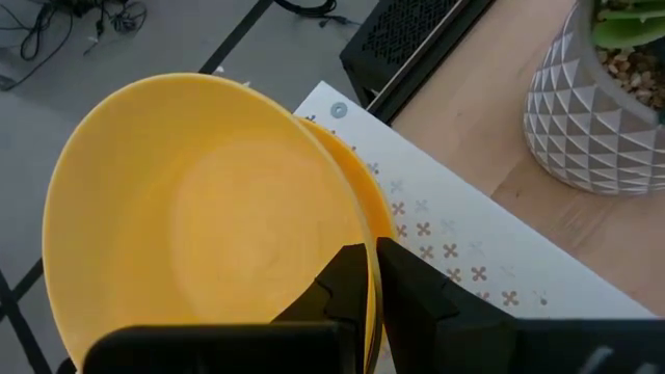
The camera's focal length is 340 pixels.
- camera-to-top yellow bowl near column 198, row 219 distance (cm): 13.6
- measured depth of the point at column 472, row 257 (cm): 15.5
- depth of the point at column 621, row 296 (cm): 13.6
- camera range to the point at column 469, row 300 (cm): 6.5
- the point at column 173, row 18 distance to camera (cm): 164.0
- the point at column 594, row 61 distance from viewpoint (cm): 17.0
- the point at column 256, row 203 depth (from camera) (cm): 12.9
